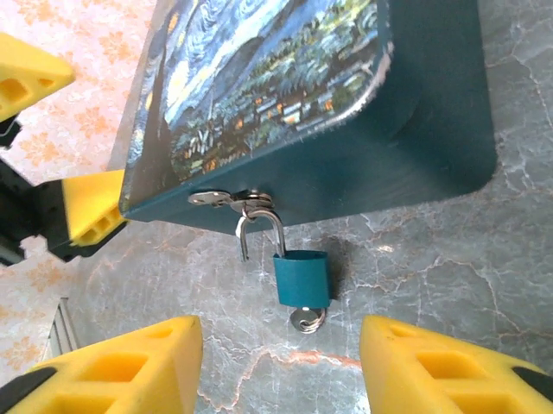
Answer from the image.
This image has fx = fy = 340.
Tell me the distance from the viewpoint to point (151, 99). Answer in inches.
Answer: 7.4 inches
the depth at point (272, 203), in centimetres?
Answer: 14.3 centimetres
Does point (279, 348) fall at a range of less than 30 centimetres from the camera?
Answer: yes
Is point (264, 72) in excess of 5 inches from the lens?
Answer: no
